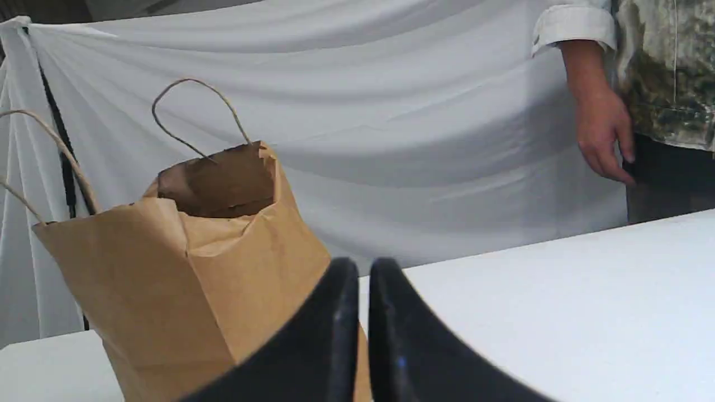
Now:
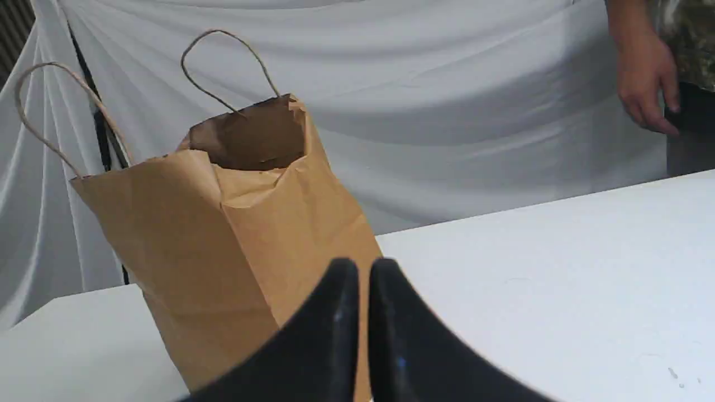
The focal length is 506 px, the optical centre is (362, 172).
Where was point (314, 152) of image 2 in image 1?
[283, 199]
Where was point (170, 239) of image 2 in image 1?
[134, 288]
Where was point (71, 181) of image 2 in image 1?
[34, 227]
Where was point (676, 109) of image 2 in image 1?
[631, 160]
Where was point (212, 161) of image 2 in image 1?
[179, 208]
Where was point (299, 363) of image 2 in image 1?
on the gripper
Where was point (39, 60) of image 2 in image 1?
[7, 101]
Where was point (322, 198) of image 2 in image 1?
[289, 245]
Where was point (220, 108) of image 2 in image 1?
[191, 153]
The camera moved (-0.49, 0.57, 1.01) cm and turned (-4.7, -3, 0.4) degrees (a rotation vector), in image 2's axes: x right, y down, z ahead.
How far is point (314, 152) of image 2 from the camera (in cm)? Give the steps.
In image 1: (283, 199)
Lens distortion: small
Corrected for the turn = (283, 199) rotated by (4.7, 3, -0.4) degrees = (310, 158)
Parallax in y = 158 - 152 = 6 px, too small to triangulate
Estimated depth ≈ 44.2 cm
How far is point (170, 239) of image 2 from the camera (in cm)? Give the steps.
In image 1: (134, 288)
Lens distortion: small
Corrected for the turn = (134, 288) rotated by (4.7, 3, -0.4) degrees = (169, 244)
Parallax in y = 244 - 239 = 5 px, too small to triangulate
Estimated depth ≈ 40.5 cm
